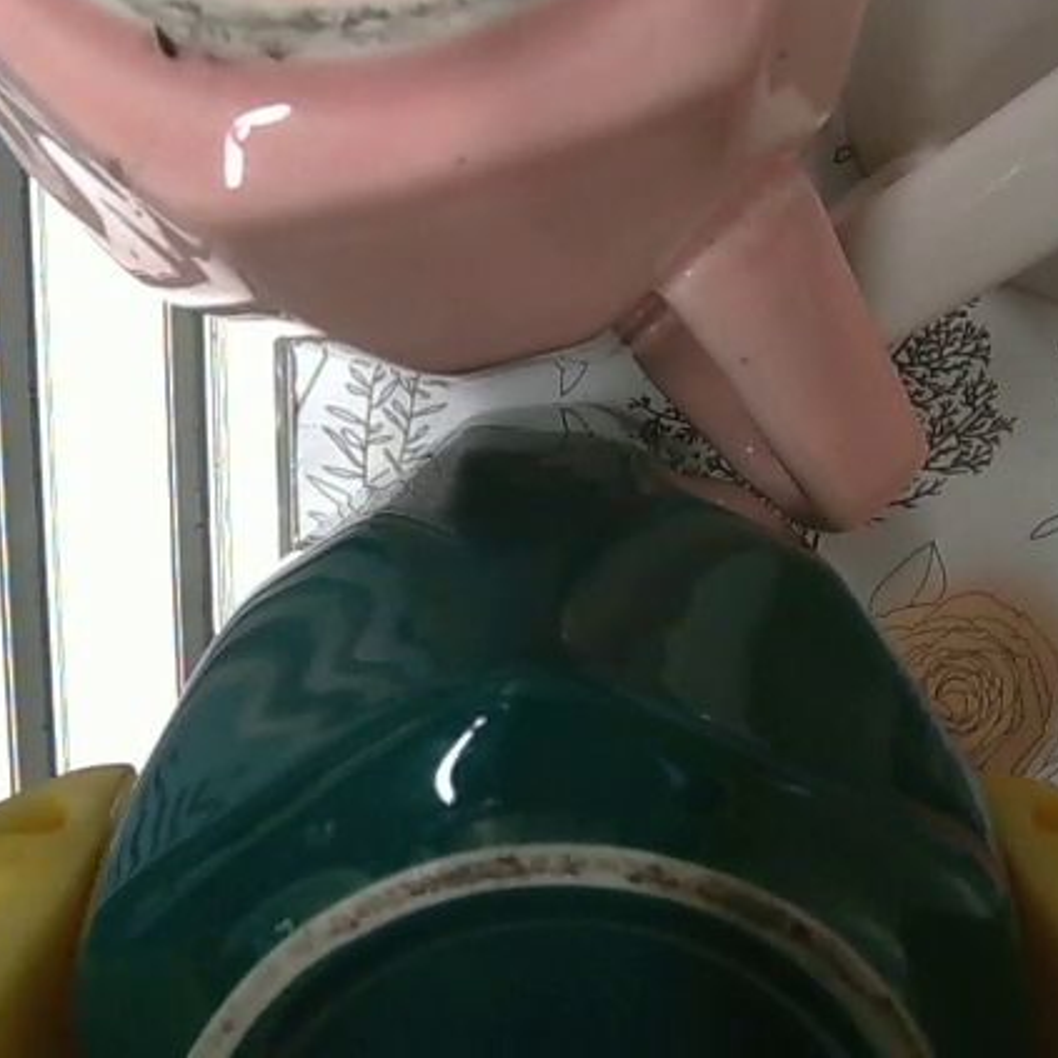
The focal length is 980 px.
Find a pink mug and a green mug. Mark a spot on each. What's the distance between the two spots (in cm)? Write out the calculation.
Pink mug: pixel (461, 113), depth ≈ 5.4 cm
Green mug: pixel (561, 769), depth ≈ 6.1 cm
Difference in the image plane ≈ 3.9 cm
Depth difference = 6.1 - 5.4 = 0.7 cm
Distance = √(difference in the image plane² + depth difference²) = √(3.9² + 0.7²) = 4.0 cm
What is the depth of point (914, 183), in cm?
9.7
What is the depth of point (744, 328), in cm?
8.2
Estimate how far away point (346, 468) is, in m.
0.16
